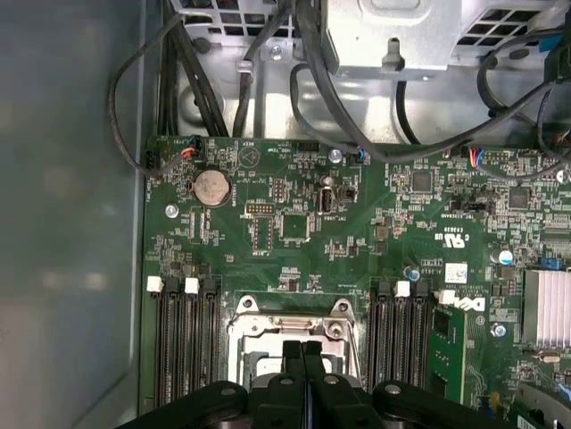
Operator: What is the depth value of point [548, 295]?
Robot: 196 millimetres.
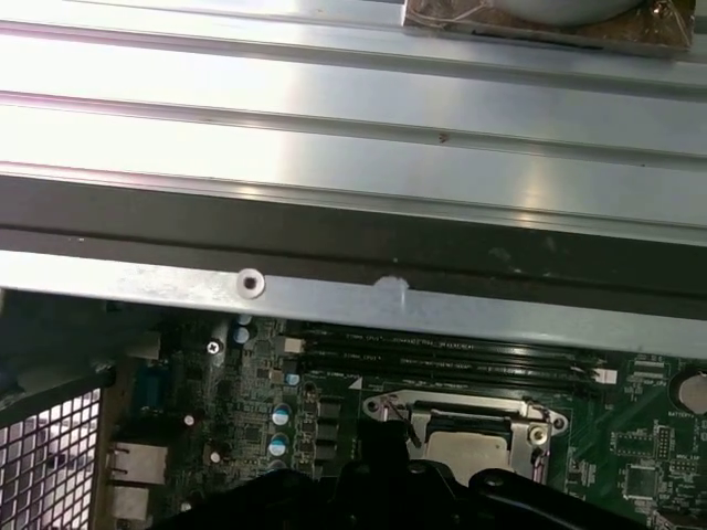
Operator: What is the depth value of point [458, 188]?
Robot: 248 millimetres.
